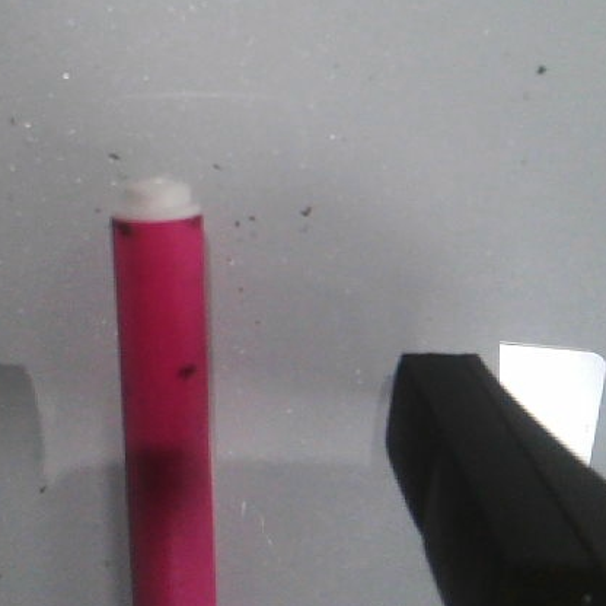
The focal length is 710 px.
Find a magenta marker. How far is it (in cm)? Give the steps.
Pixel: (159, 220)
Endpoints: (122, 398), (208, 395)
Span in the image = sqrt((208 - 122)**2 + (398 - 395)**2) = 86 px
Real span ~ 1.5 cm
Distance from the camera = focal length * real span / span in the image = 710 * 1.5 / 86 = 12.4 cm
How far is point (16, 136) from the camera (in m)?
0.129
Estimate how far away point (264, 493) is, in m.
0.134
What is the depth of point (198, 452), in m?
0.123
